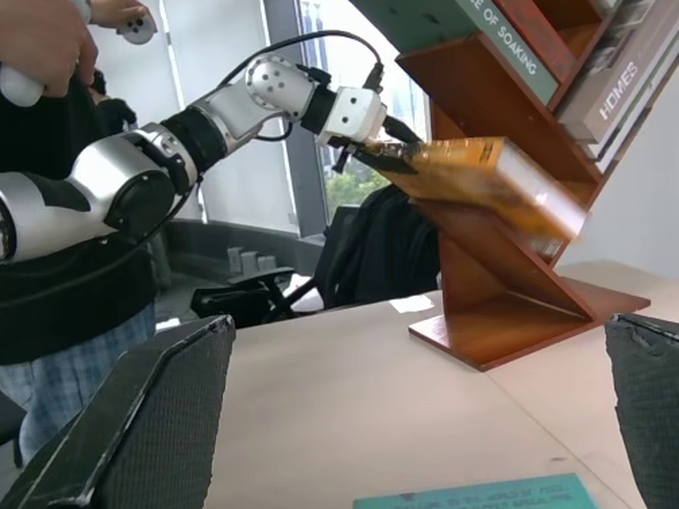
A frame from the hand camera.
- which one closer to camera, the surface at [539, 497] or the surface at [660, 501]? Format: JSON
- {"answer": "surface at [660, 501]"}
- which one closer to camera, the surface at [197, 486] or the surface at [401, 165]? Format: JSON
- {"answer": "surface at [197, 486]"}
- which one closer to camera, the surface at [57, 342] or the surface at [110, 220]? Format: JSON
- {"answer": "surface at [110, 220]"}
